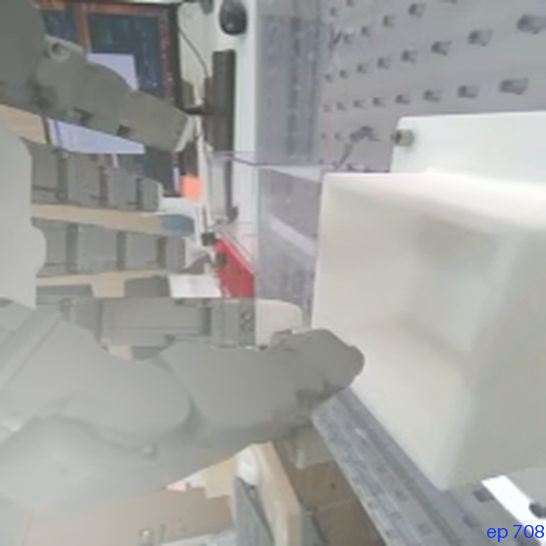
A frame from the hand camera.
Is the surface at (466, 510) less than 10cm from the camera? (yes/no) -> No
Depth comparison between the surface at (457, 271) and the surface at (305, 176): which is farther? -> surface at (305, 176)
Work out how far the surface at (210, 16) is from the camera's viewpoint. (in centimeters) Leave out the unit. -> 96.5
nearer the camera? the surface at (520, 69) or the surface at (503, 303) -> surface at (503, 303)
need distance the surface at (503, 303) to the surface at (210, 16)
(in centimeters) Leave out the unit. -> 115.8
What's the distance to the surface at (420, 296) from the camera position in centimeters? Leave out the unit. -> 19.8
